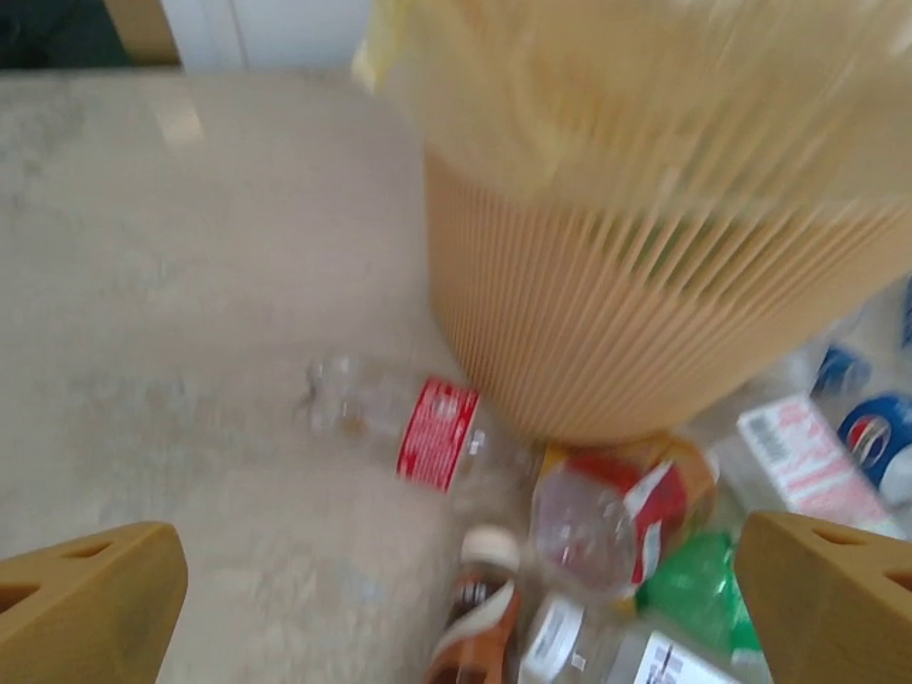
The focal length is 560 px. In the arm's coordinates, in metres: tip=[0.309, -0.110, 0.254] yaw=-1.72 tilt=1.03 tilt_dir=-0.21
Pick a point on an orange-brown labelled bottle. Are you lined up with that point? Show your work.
Orange-brown labelled bottle: at (476, 649)
Spot straight below the gripper: (410, 647)
Offset right in the picture: about 0.029 m
Offset up in the picture: about -0.004 m
Picture right, in the arm's axes = (cos(yaw), sin(yaw)) = (cos(-1.72), sin(-1.72)) = (-0.149, -0.989)
Picture up, in the arm's axes = (-sin(yaw), cos(yaw)) = (0.989, -0.149)
Move = offset right * picture right + offset up * picture up = 0.029 * (-0.149, -0.989) + (-0.004) * (0.989, -0.149) = (-0.008, -0.028) m
Target = tip + move = (0.309, -0.110) + (-0.008, -0.028) = (0.301, -0.138) m
Distance to move = sqrt((-0.008)^2 + (-0.028)^2) = 0.029 m
Lined up (within 0.02 m)? 0.029 >= 0.02, so no
